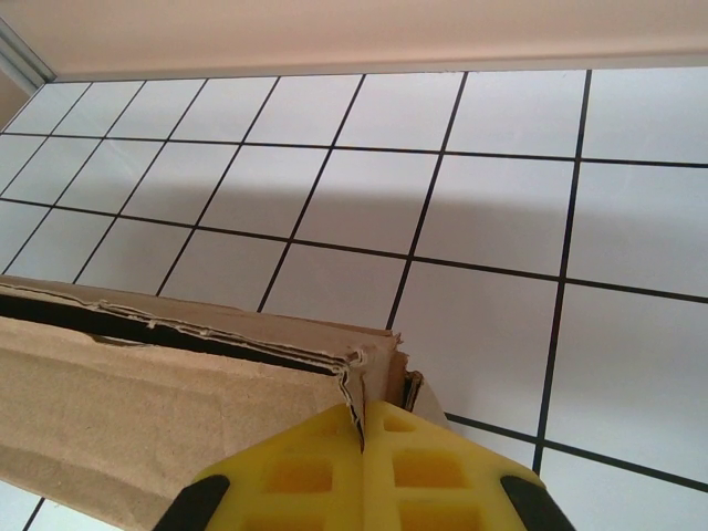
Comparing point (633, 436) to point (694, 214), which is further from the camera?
point (694, 214)

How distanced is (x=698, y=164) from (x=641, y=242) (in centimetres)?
7.4

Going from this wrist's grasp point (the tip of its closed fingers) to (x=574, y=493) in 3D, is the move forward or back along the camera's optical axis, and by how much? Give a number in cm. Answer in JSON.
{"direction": "forward", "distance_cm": 12.4}

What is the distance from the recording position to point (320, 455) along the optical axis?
0.07 m

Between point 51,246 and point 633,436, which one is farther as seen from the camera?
point 51,246

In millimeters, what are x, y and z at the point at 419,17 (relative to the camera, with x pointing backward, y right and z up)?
(-402, 61, 234)

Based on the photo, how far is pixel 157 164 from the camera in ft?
1.48

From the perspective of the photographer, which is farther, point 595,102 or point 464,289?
point 595,102

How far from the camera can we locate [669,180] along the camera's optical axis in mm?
286

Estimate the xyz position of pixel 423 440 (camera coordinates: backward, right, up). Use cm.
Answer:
(-7.3, 1.2, -2.9)

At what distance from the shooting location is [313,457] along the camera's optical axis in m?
0.07

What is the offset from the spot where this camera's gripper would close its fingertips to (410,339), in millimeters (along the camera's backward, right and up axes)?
(-189, 35, -10)

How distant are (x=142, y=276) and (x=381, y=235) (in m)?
0.21

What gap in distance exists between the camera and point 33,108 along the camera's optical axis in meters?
0.59

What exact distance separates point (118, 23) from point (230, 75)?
0.17 m

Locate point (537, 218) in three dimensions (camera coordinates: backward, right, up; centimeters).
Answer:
(-29.9, 12.6, 3.6)

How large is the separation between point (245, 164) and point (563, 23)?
0.30 m

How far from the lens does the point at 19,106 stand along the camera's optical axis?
651mm

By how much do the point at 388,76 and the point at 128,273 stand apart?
0.30 meters

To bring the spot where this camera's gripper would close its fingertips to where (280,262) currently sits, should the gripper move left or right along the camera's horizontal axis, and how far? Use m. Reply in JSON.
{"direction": "left", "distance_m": 0.059}

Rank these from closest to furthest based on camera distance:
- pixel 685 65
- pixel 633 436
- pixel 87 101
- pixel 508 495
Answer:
pixel 508 495, pixel 633 436, pixel 685 65, pixel 87 101

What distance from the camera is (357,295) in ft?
1.01

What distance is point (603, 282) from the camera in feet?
0.87

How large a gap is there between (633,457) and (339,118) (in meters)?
0.34

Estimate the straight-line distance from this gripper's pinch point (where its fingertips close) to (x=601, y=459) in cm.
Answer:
18.9

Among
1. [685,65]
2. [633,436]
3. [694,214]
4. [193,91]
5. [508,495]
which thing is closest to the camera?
[508,495]

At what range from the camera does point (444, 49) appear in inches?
16.44
